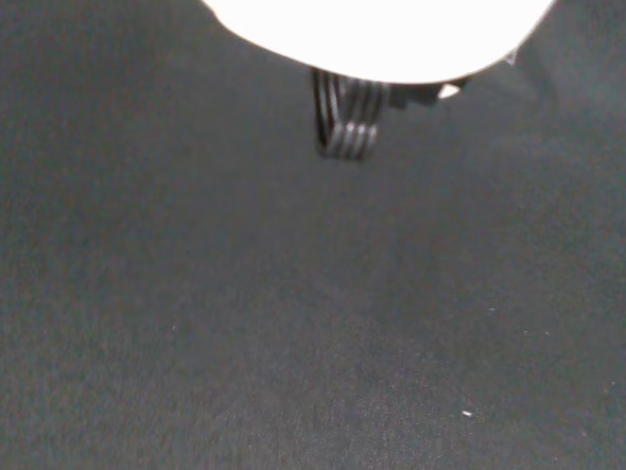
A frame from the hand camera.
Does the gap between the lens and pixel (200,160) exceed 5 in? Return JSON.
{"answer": true}

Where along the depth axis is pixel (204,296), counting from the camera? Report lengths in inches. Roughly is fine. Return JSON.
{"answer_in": 10}

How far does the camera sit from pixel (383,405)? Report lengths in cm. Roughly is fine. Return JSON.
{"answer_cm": 24}

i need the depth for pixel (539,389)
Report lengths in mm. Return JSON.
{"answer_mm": 245}

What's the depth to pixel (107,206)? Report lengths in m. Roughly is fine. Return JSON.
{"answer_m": 0.24}

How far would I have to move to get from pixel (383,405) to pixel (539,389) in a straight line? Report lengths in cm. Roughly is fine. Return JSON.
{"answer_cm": 6}

